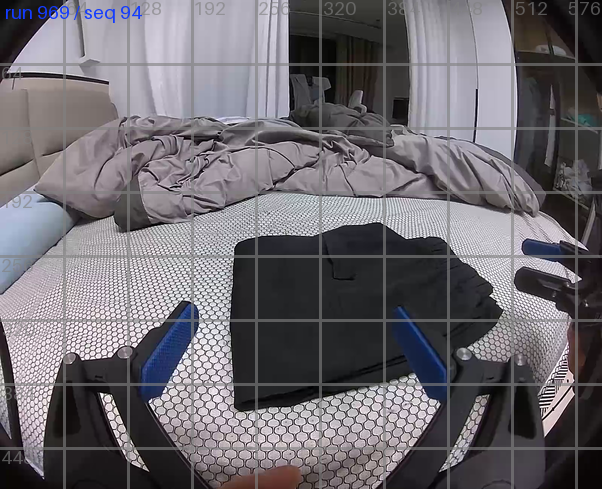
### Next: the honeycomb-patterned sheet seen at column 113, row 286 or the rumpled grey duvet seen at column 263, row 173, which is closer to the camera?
The honeycomb-patterned sheet

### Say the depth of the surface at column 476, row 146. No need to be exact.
About 28 inches

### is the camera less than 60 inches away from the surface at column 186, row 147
Yes

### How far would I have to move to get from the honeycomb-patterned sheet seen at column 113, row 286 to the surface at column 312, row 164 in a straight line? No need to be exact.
About 28 inches

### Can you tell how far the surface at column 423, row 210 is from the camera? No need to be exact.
About 24 inches

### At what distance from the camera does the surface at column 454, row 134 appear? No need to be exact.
About 83 inches

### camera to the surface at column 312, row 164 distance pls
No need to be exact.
About 31 inches

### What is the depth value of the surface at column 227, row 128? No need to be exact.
About 33 inches

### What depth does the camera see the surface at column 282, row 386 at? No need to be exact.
About 7 inches

